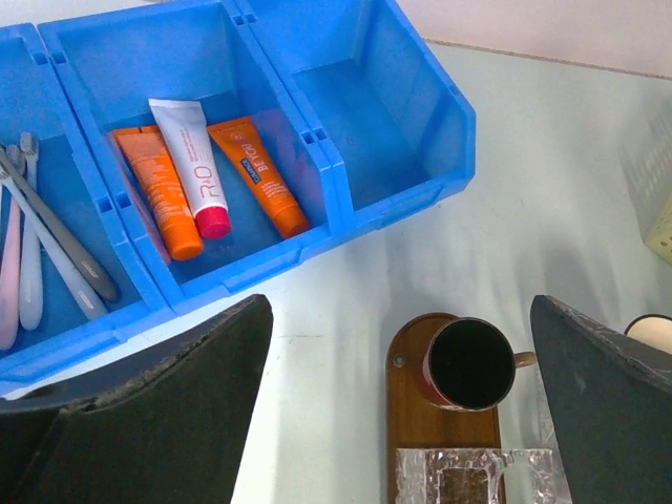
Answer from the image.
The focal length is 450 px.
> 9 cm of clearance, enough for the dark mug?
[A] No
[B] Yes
[B] Yes
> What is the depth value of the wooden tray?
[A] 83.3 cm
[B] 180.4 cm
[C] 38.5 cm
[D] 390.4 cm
[C] 38.5 cm
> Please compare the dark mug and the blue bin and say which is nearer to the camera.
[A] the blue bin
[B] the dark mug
[B] the dark mug
